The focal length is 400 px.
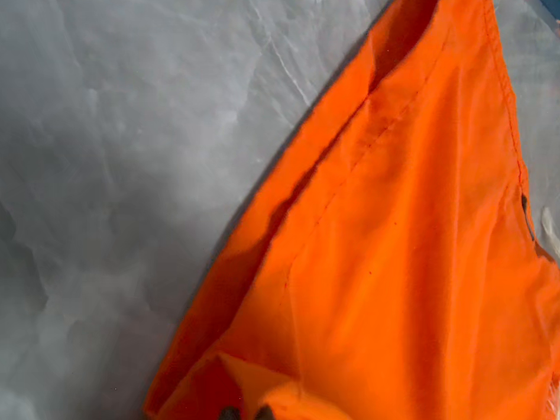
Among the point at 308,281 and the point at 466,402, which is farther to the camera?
the point at 466,402

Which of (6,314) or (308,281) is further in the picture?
(308,281)

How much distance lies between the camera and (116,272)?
121 mm

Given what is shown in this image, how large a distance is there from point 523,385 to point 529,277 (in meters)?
0.077

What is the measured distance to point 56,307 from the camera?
0.360ft

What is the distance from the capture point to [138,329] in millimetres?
127

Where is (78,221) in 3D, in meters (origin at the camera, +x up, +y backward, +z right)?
(-0.003, -0.112, -0.059)

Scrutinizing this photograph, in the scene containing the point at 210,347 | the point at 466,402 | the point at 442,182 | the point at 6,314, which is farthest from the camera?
the point at 466,402

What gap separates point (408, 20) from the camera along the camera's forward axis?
0.707ft

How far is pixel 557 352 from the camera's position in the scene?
0.374m

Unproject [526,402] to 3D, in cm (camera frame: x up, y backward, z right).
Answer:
(-14.1, -33.1, 19.2)

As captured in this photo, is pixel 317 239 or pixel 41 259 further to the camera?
pixel 317 239

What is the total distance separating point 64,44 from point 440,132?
0.622 ft

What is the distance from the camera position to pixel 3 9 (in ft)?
0.314

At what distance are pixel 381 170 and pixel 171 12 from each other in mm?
119

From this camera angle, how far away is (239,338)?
14.5 cm

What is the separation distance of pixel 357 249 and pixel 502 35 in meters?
0.229

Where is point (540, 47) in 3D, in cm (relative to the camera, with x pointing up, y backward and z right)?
(13.5, -37.0, 22.9)

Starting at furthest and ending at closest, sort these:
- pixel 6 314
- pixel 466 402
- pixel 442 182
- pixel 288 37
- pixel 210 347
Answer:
1. pixel 466 402
2. pixel 442 182
3. pixel 288 37
4. pixel 210 347
5. pixel 6 314

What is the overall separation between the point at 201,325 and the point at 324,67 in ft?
0.380

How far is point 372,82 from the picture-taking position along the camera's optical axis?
198mm

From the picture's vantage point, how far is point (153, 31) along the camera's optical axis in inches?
4.87

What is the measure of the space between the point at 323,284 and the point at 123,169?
99mm
